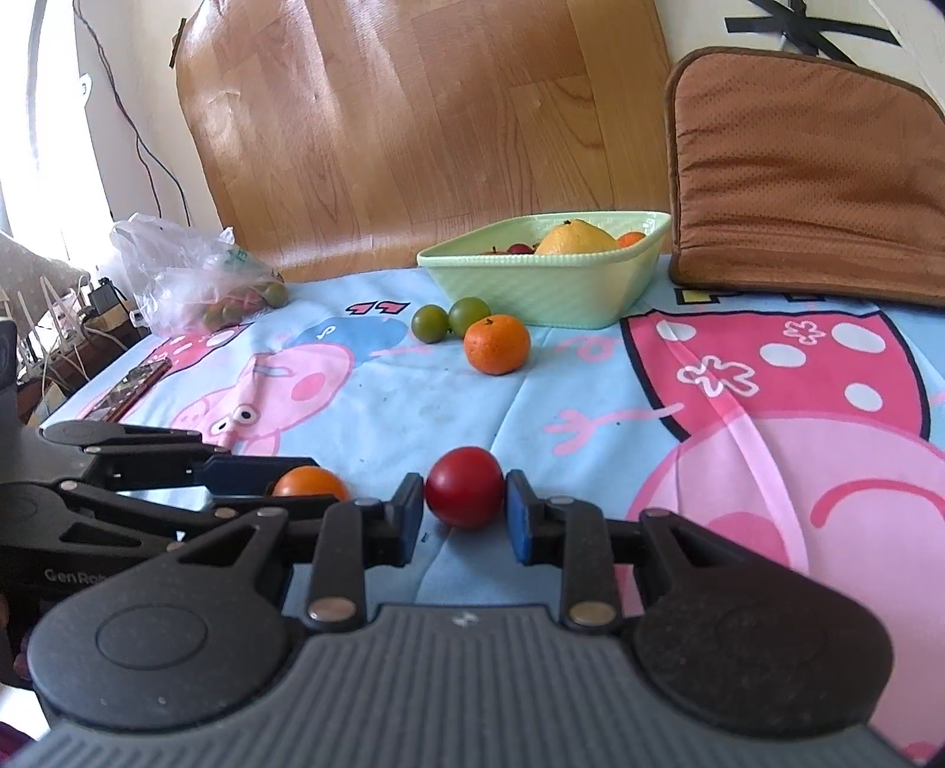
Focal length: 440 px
### A robot ignoring depth compares the image sizes of the orange located at (497, 345) and the red fruit located at (464, 489). Would it underestimate or overestimate the true size of the red fruit located at (464, 489) relative to the orange located at (497, 345)?
overestimate

### If this photo were rotated 180 degrees, which would then sit nearer the bottom edge, the orange located at (497, 345) or the red fruit located at (464, 489)?
the orange

### If this photo were printed and then turned round through a full circle, which side would the brown cushion located at (808, 169) be on, right or left?
right

### The brown cushion located at (808, 169) would vanish from the frame earliest under a pan in which direction, right or left?
left

